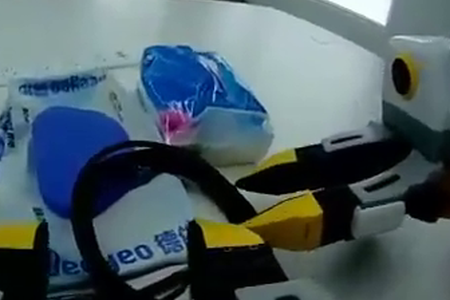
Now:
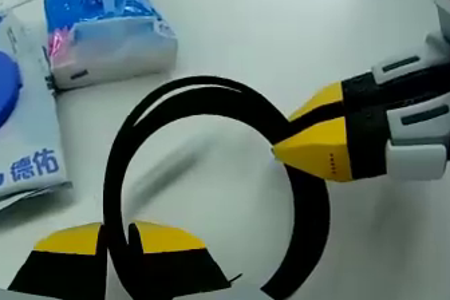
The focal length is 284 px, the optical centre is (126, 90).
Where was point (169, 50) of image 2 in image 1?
[265, 145]
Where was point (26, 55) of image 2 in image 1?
[133, 124]
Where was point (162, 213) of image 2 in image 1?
hidden
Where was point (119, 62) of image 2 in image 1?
[227, 149]
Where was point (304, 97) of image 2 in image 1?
hidden
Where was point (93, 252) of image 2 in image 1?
on the gripper
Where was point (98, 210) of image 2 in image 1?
hidden
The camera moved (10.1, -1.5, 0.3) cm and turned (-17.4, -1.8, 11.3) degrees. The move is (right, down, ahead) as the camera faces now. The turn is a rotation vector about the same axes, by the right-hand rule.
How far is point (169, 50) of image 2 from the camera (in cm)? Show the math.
In image 1: (265, 145)
Lens distortion: too large to triangulate
Depth ≈ 22.9 cm
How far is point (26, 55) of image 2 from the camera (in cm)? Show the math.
In image 1: (133, 124)
Lens distortion: too large to triangulate
Depth ≈ 23.2 cm
